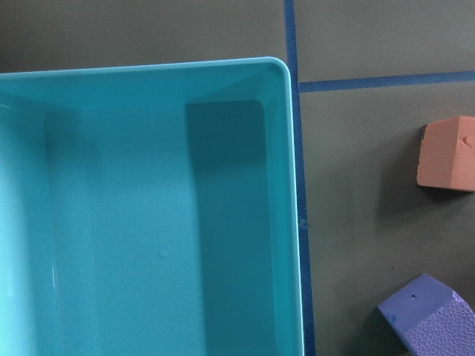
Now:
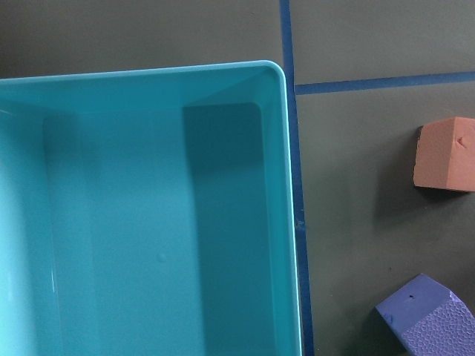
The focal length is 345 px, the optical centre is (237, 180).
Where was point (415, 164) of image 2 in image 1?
[419, 163]
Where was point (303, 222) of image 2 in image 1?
[305, 221]
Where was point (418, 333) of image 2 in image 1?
[421, 333]
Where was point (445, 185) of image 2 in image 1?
[450, 185]
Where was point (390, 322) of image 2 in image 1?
[392, 322]
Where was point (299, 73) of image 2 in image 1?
[303, 71]
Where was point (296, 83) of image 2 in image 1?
[300, 80]
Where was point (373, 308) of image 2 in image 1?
[375, 308]
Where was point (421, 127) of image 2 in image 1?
[425, 126]
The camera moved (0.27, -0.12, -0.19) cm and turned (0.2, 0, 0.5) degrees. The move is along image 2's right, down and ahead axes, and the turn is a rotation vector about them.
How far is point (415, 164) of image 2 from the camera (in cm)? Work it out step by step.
In image 1: (419, 163)
Lens distortion: small
Without the rotation = (419, 163) rotated by (-0.2, 0, -0.5) degrees = (419, 163)
Disparity in x = 419 - 415 = 4 px, too small to triangulate
Depth by eye: about 34.6 cm
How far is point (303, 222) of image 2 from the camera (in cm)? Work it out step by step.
In image 1: (305, 221)
Lens distortion: small
Without the rotation = (305, 221) rotated by (-0.2, 0, -0.5) degrees = (305, 222)
Disparity in x = 305 - 303 = 2 px, too small to triangulate
Depth by eye: about 35.1 cm
